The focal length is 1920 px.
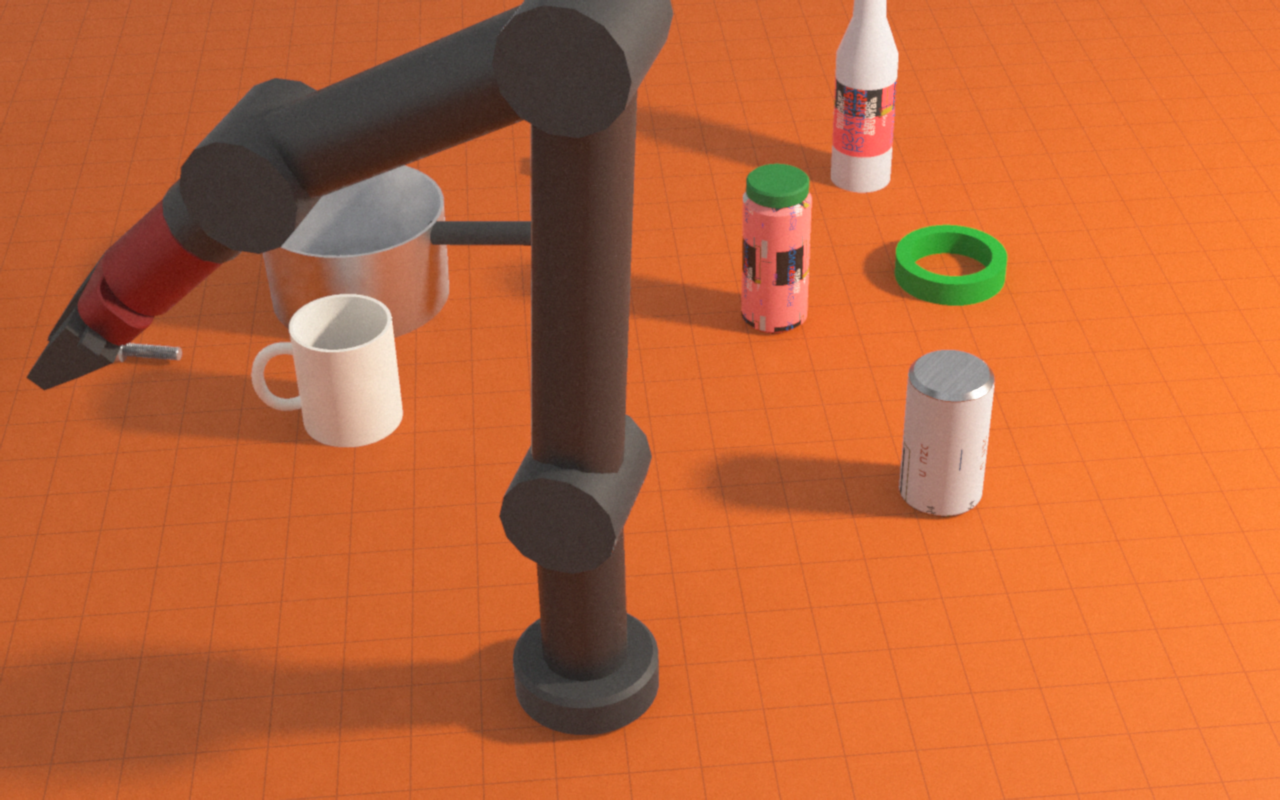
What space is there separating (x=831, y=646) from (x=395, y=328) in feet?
1.787

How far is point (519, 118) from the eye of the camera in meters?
1.100

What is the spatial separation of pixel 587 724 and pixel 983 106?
3.276ft

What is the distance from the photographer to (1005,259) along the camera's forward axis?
178.4cm

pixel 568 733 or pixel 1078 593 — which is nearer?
pixel 568 733

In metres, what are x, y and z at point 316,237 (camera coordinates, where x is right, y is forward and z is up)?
(-0.310, 1.840, 0.156)

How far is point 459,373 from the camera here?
169.8 centimetres

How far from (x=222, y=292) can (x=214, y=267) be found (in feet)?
1.858

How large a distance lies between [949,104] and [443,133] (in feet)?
3.517

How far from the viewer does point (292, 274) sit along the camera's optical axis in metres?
1.705

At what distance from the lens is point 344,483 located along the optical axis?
1.578 m

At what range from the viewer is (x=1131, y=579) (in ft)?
4.811

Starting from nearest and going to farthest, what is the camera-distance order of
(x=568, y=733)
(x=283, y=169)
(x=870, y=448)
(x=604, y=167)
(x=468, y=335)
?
(x=604, y=167) → (x=283, y=169) → (x=568, y=733) → (x=870, y=448) → (x=468, y=335)

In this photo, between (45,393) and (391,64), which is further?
(45,393)

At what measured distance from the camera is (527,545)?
1260 mm

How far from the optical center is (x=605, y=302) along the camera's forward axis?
3.782ft

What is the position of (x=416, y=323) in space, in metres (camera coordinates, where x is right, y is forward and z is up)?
(-0.204, 1.751, 0.070)
